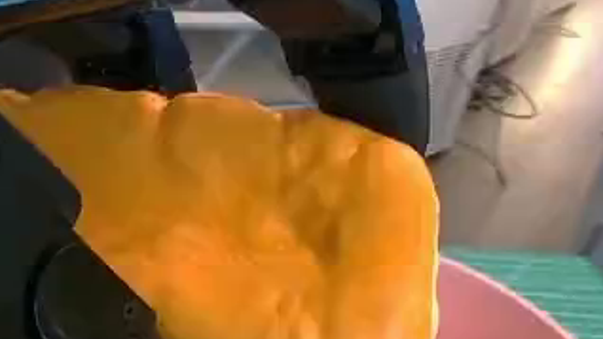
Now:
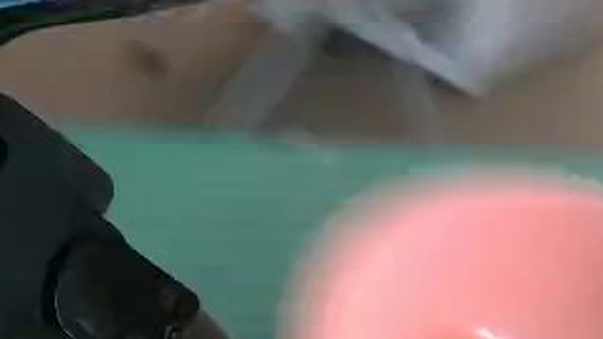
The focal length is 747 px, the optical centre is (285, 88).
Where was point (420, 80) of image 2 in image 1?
hidden
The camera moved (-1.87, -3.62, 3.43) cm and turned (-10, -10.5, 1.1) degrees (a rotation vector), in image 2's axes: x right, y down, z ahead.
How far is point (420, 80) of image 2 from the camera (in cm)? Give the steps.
Same point in image 1: hidden, so can't triangulate
Depth by eye: about 171.7 cm
